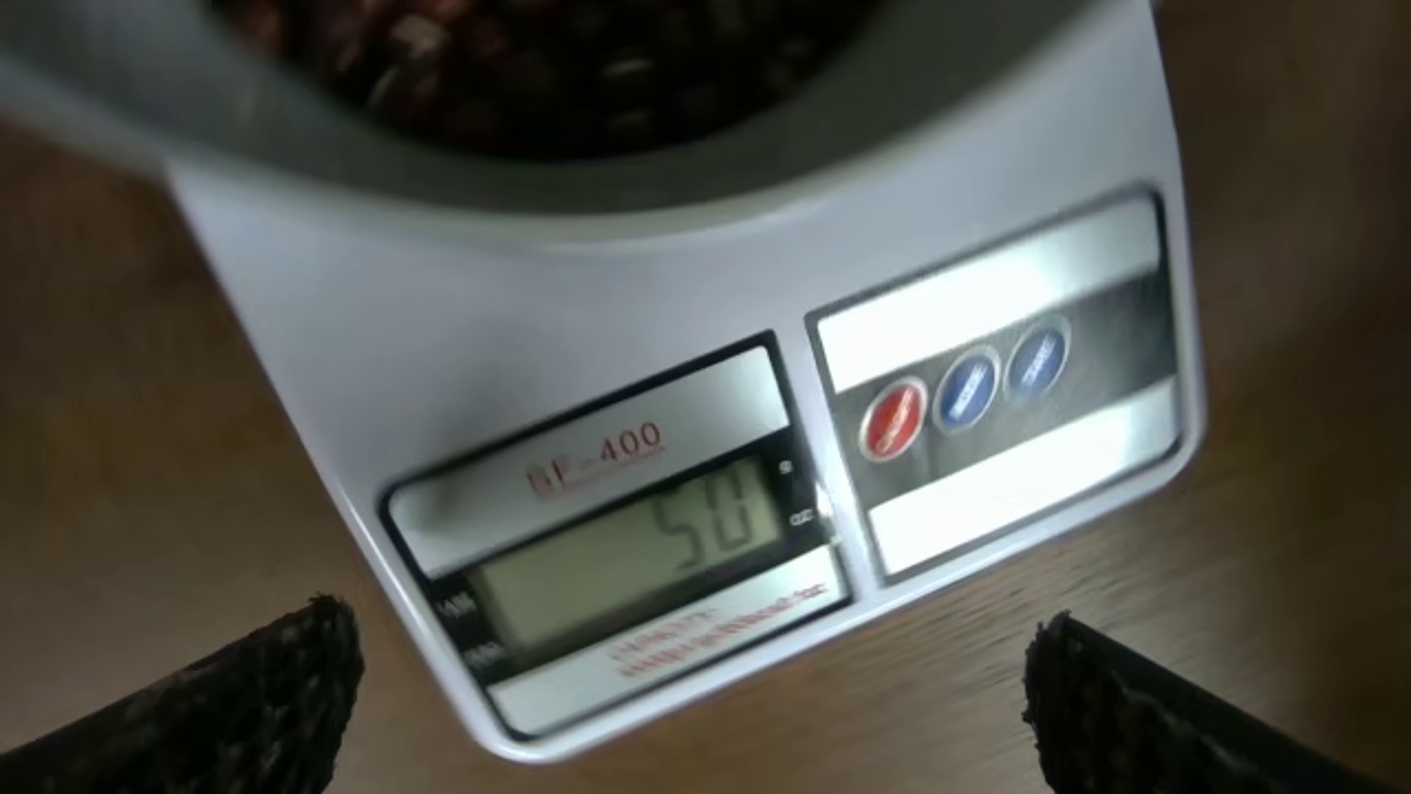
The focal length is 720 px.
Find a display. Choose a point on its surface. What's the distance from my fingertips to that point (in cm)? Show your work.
Where the fingertips would meet: pixel (699, 651), depth ≈ 9.5 cm
Display: pixel (697, 526), depth ≈ 12.3 cm
Ahead = object depth - fingertip depth = 12.3 - 9.5 = 2.8 cm
Right of the fingertips ≈ -0.1 cm
Down from the fingertips ≈ -1.2 cm
Straight-line distance = sqrt(ahead^2 + right^2 + down^2) = sqrt(2.8^2 + (-0.1)^2 + (-1.2)^2) = 3.0 cm
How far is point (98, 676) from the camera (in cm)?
12.8
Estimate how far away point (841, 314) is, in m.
0.119
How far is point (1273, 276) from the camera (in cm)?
15.8
